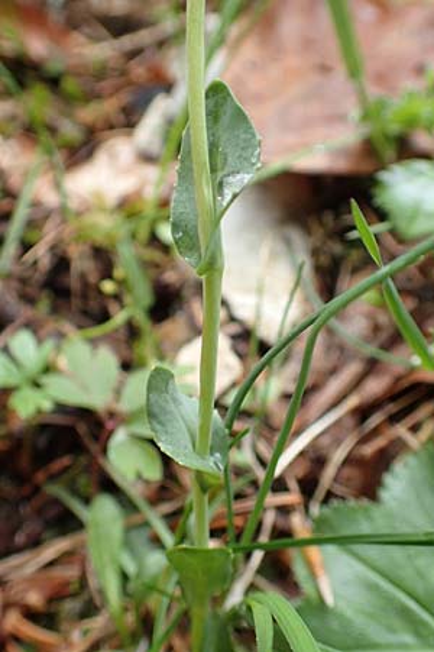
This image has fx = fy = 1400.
The narrow grass blade seen at <366, 233> sits 26.1 cm from the camera.
The surface at <291, 215> sits 40.9 cm from the camera.
The surface at <91, 394> sits 33.3 cm from the camera.
